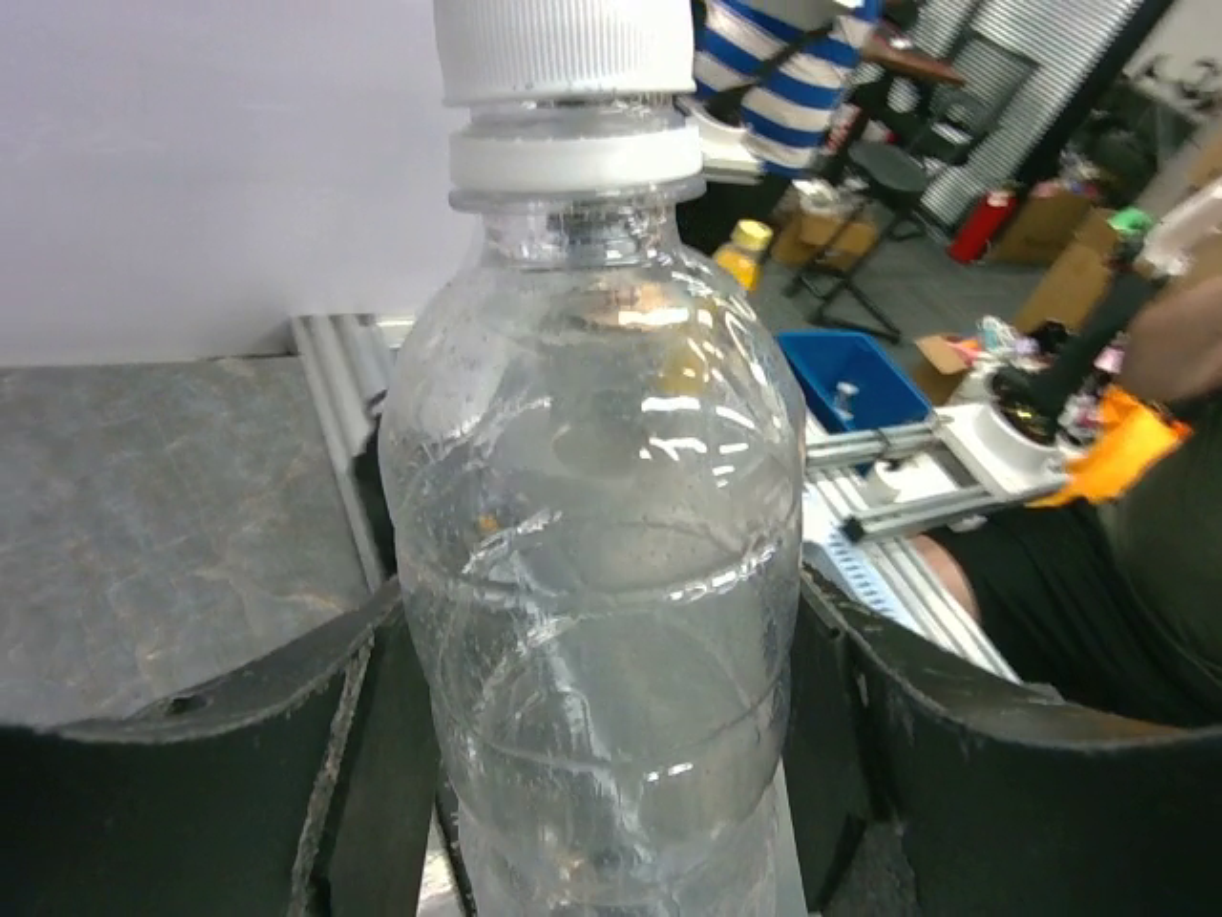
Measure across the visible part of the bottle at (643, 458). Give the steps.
True size ≈ 5.6 cm
Endpoints: (380, 458), (800, 458)
Size in the image = 800 − 380 = 420 px
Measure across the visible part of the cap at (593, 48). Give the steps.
True size ≈ 2.9 cm
Endpoints: (439, 53), (691, 45)
Size in the image = √((691 − 439)² + (53 − 45)²) = 252 px
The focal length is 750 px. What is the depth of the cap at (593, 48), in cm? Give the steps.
Distance = focal length × true size ÷ size in the image = 750 × 2.9 ÷ 252 = 8.6 cm
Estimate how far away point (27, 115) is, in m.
0.555
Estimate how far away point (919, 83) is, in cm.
342.6
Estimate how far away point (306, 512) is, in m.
0.629
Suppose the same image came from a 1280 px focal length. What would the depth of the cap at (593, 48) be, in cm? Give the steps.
Distance = focal length × true size ÷ size in the image = 1280 × 2.9 ÷ 252 = 14.7 cm
